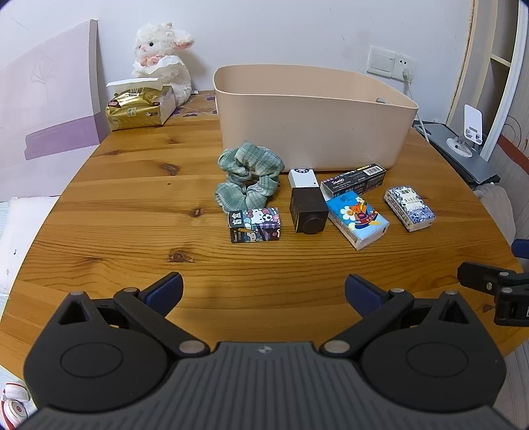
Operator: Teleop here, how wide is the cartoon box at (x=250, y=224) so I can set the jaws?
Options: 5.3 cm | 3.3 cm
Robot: 3.3 cm
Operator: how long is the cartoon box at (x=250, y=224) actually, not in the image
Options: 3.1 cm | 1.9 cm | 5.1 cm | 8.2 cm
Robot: 5.1 cm
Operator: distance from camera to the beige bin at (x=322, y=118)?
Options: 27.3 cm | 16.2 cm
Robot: 27.3 cm
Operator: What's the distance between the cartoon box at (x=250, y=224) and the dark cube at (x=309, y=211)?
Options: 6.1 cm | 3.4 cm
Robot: 6.1 cm
